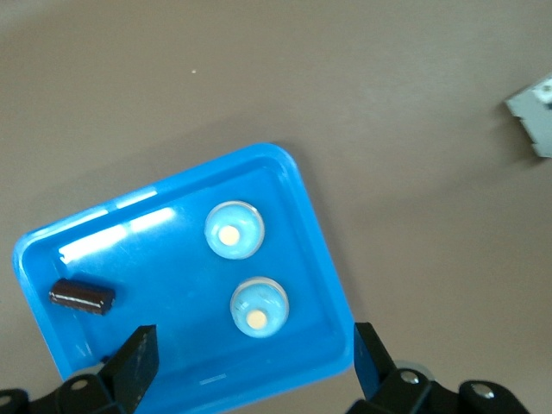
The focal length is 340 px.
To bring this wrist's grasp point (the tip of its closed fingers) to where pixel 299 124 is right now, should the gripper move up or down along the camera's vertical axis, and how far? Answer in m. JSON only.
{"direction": "up", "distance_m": 0.152}

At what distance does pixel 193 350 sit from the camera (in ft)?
1.298

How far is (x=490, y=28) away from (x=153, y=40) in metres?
0.362

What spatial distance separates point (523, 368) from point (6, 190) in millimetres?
635

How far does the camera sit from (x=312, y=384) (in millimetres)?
394

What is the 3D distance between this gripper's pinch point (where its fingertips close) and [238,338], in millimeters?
249

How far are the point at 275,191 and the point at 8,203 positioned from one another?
0.314 m

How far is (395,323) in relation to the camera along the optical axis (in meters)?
0.383

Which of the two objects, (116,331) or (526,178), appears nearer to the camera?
(526,178)

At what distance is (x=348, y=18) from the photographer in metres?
0.354

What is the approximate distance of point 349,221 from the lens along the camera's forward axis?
37.4cm

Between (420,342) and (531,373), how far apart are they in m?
0.133

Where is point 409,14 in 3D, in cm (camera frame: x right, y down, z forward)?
(13.9, -20.6, 35.1)

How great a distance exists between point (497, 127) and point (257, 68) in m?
0.268

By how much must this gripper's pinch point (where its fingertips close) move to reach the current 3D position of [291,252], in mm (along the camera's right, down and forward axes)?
(27, -10, 215)

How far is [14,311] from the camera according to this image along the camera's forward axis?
0.399 meters

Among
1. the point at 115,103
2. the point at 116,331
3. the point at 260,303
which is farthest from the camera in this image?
the point at 116,331

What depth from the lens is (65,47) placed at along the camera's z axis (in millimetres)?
368

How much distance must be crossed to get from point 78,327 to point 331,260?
308 mm

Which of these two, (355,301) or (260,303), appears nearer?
(260,303)

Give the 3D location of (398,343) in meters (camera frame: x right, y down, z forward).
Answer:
(0.141, 0.157, 0.386)

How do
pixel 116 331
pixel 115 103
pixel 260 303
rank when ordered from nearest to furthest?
pixel 260 303
pixel 115 103
pixel 116 331

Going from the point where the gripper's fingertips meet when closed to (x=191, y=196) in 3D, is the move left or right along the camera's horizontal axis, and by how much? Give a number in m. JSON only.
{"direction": "left", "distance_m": 0.086}

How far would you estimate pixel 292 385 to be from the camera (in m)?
0.367

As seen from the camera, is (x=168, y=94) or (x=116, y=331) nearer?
(x=168, y=94)

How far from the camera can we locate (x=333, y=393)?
1.296 feet

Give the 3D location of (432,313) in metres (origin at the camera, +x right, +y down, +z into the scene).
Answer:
(0.177, 0.121, 0.381)
